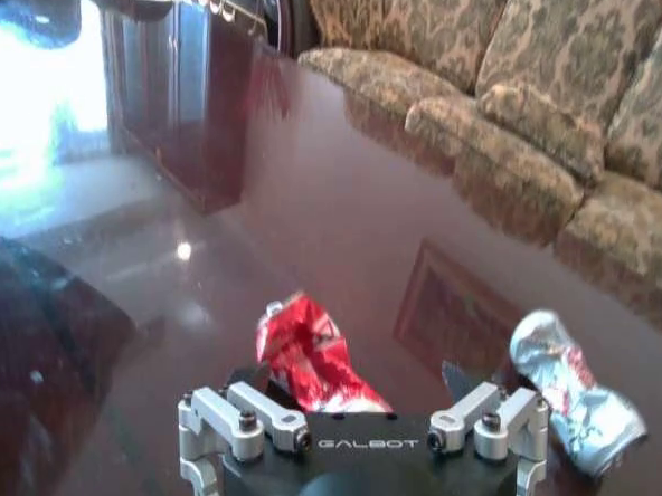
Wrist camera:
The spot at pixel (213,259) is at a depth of 402 mm.
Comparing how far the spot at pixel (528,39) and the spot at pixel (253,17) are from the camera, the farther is the spot at pixel (253,17).
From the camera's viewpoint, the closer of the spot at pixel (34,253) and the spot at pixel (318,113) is the spot at pixel (34,253).
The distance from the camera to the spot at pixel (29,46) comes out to 662 mm.
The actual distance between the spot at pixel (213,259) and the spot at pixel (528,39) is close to 1607 mm.
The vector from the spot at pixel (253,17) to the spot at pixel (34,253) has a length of 1656 mm.
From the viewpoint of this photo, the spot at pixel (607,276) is 631 mm away.
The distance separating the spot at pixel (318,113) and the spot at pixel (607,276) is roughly 608 mm.
